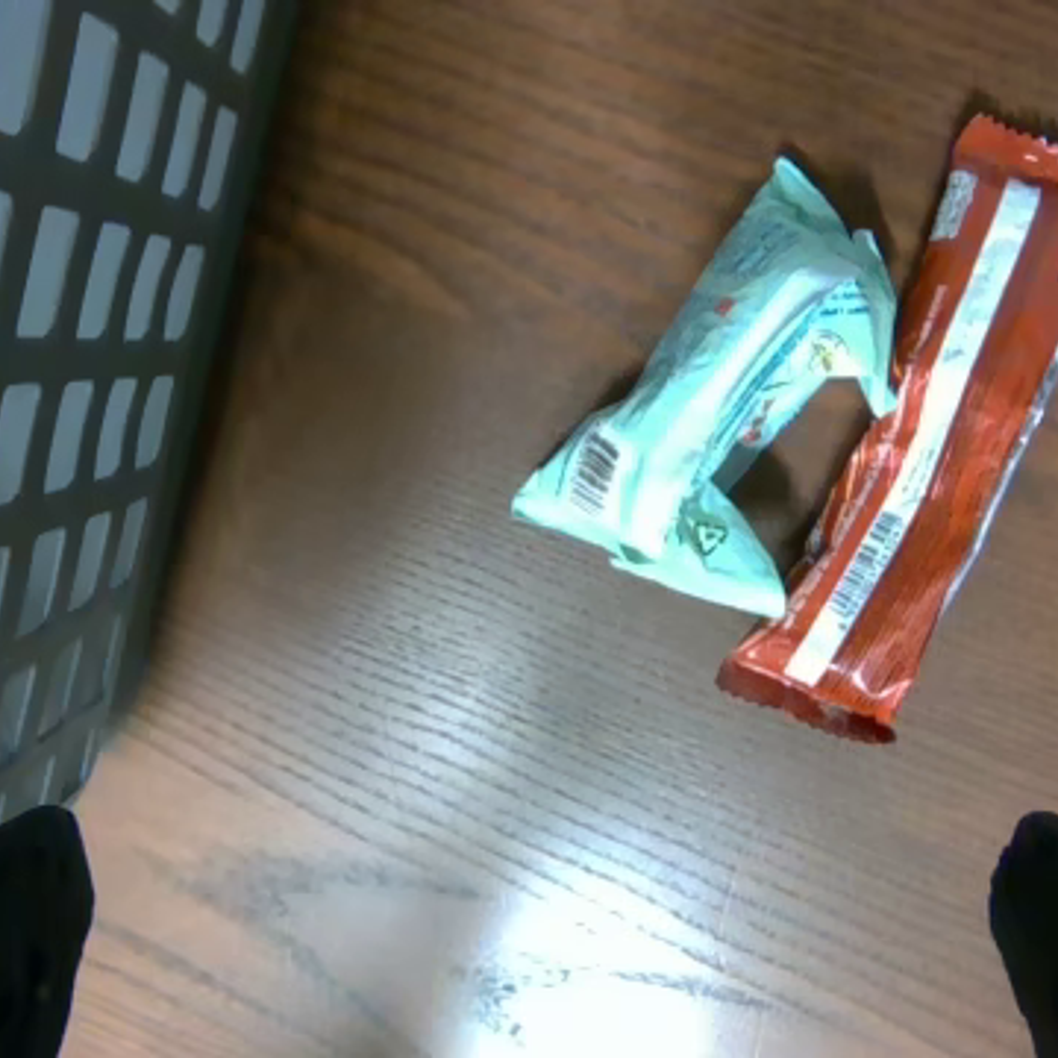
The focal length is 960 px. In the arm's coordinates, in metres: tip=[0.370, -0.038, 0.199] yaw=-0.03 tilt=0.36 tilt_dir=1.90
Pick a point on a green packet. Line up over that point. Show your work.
Green packet: pixel (783, 321)
Spot straight below the gripper: (618, 559)
Error right in the picture ≈ 0.042 m
Error up in the picture ≈ 0.068 m
Picture right, in the arm's axes = (cos(yaw), sin(yaw)) = (cos(-0.03), sin(-0.03)) = (1.000, -0.030)
Picture up, in the arm's axes = (-sin(yaw), cos(yaw)) = (0.030, 1.000)
Move = error right * picture right + error up * picture up = 0.042 * (1.000, -0.030) + 0.068 * (0.030, 1.000) = (0.044, 0.067) m
New position = tip + move = (0.370, -0.038) + (0.044, 0.067) = (0.414, 0.029) m
Distance to move = sqrt(0.044^2 + 0.067^2) = 0.080 m
Lined up to begin with (within 0.02 m)? 0.080 >= 0.02, so no
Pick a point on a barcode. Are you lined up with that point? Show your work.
Barcode: pixel (595, 471)
Spot straight below the gripper: (618, 559)
Error right in the picture ≈ -0.006 m
Error up in the picture ≈ 0.029 m
Picture right, in the arm's axes = (cos(yaw), sin(yaw)) = (cos(-0.03), sin(-0.03)) = (1.000, -0.030)
Picture up, in the arm's axes = (-sin(yaw), cos(yaw)) = (0.030, 1.000)
Move = error right * picture right + error up * picture up = -0.006 * (1.000, -0.030) + 0.029 * (0.030, 1.000) = (-0.005, 0.029) m
New position = tip + move = (0.370, -0.038) + (-0.005, 0.029) = (0.365, -0.009) m
Distance to move = sqrt((-0.005)^2 + 0.029^2) = 0.029 m
Lined up (within 0.02 m)? 0.029 >= 0.02, so no
